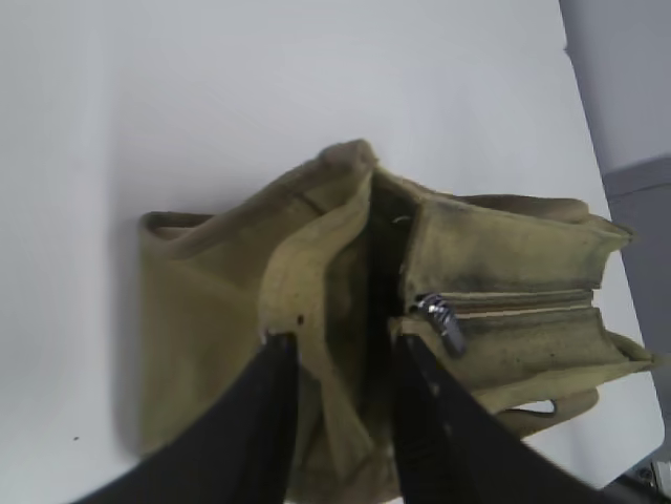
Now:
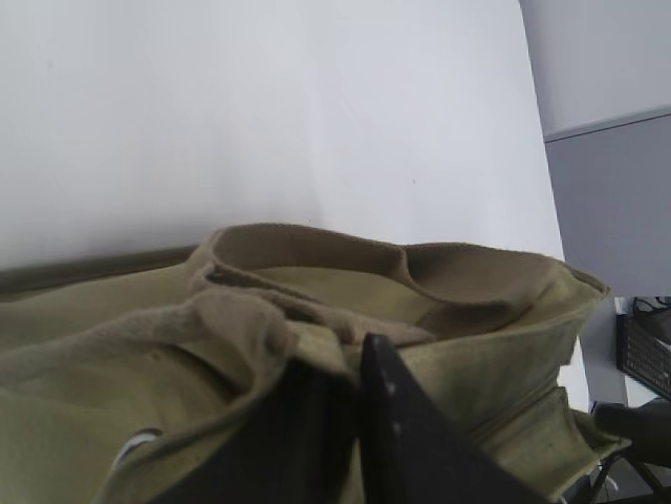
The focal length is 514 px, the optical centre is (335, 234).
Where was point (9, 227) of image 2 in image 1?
[166, 180]
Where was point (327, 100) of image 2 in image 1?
[394, 113]
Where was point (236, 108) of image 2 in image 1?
[322, 113]
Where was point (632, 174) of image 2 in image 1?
out of view
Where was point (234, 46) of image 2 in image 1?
[321, 68]
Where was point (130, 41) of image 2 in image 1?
[248, 60]
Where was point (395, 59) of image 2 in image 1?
[452, 85]
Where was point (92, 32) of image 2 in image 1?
[223, 52]
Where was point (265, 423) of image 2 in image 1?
on the gripper
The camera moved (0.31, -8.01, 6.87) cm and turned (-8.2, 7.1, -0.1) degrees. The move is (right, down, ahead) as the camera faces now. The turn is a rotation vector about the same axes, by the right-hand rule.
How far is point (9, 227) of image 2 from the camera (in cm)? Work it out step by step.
Match in image 1: (166, 180)
Lens distortion: small
Corrected for the turn = (166, 180) rotated by (8.2, -7.1, 0.1) degrees = (86, 99)
Disparity in y = 99 − 227 = -128 px
Pixels from centre = 99 − 234 = -135 px
Depth = (focal length × move down − pixels from centre × move ahead) ÷ disparity = (514 × (-8.01) − (-135) × 6.87) ÷ (-128) = (-4117.14 − (-927.45)) ÷ (-128) = -3189.69 ÷ (-128) = 24.9 cm
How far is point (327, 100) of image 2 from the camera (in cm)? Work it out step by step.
Match in image 1: (394, 113)
Lens distortion: small
Corrected for the turn = (394, 113) rotated by (8.2, -7.1, 0.1) degrees = (331, 33)
Disparity in y = 33 − 100 = -67 px
Pixels from centre = 33 − 234 = -201 px
Depth = (focal length × move down − pixels from centre × move ahead) ÷ disparity = (514 × (-8.01) − (-201) × 6.87) ÷ (-67) = (-4117.14 − (-1380.87)) ÷ (-67) = -2736.27 ÷ (-67) = 40.8 cm
